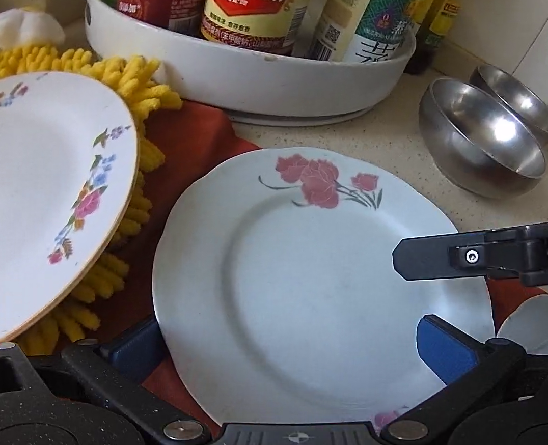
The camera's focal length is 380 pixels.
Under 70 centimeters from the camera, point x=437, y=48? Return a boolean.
True
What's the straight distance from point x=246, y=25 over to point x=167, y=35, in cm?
Estimated: 4.7 centimeters.
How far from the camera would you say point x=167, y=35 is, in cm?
That's 19.9 centimeters.
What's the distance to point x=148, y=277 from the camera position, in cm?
Close to 16.3 centimeters.
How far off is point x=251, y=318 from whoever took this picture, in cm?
Somewhere near 15.3 centimeters.
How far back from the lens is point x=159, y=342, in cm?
Point x=159, y=342 sits about 12.8 centimeters away.
